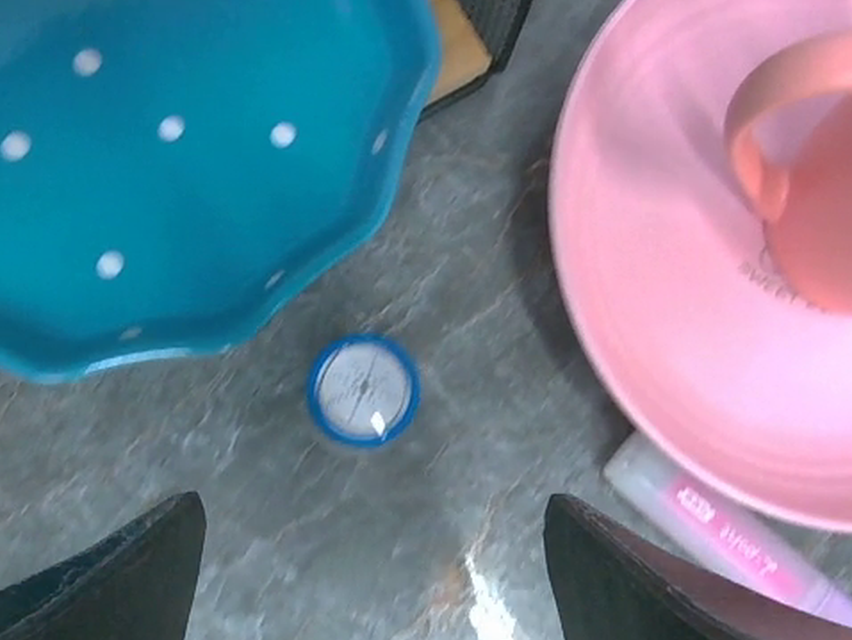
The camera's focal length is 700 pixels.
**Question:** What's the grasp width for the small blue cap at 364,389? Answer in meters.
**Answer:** 0.027 m

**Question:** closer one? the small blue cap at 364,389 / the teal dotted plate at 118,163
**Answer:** the small blue cap

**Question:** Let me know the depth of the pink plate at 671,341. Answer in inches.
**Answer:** 8.9 in

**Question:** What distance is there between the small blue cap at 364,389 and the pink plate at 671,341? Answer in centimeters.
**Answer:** 11.6 cm

